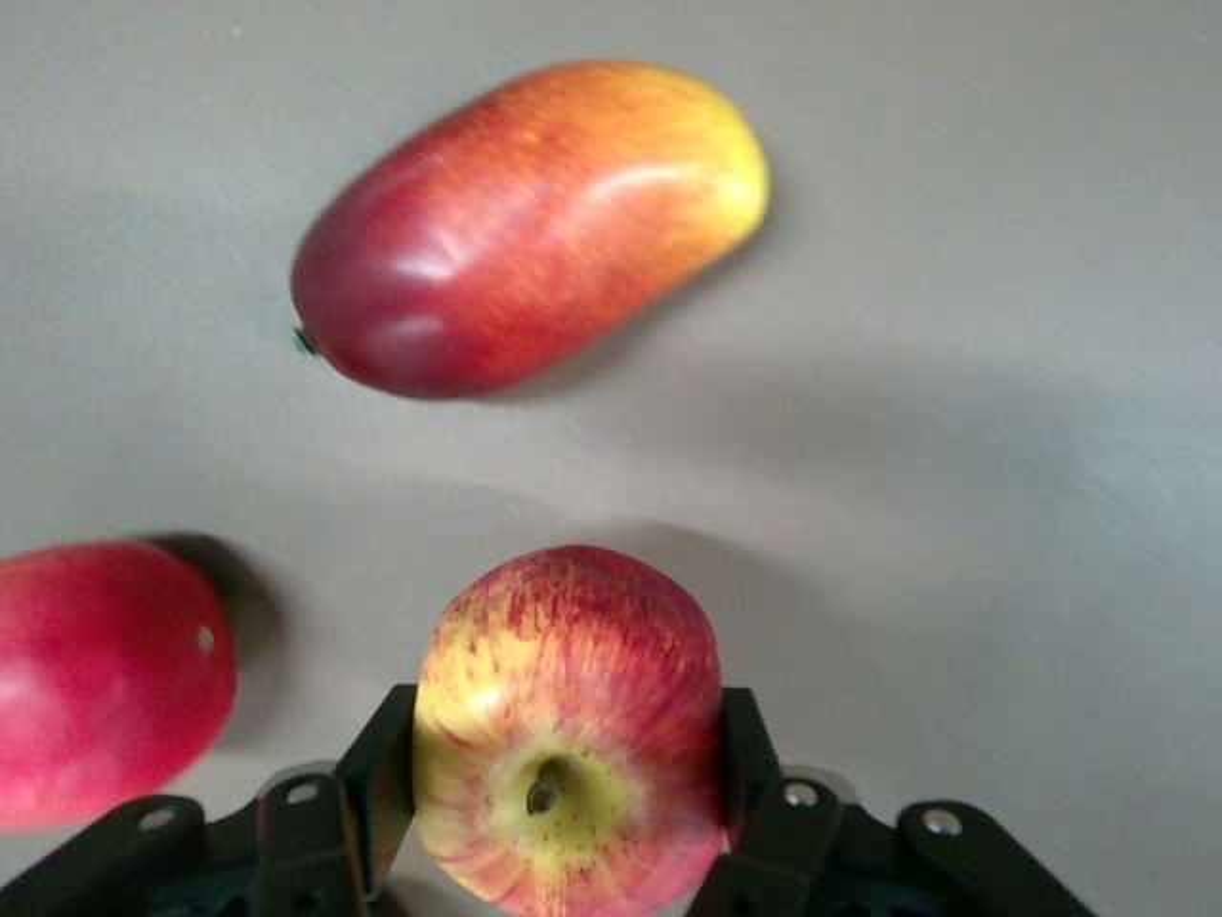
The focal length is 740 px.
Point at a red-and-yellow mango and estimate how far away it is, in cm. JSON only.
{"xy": [526, 218], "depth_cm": 16.3}
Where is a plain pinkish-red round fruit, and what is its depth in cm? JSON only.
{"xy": [96, 677], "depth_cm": 18.1}
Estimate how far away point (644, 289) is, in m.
0.181
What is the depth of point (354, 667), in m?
0.239
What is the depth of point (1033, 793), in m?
0.228
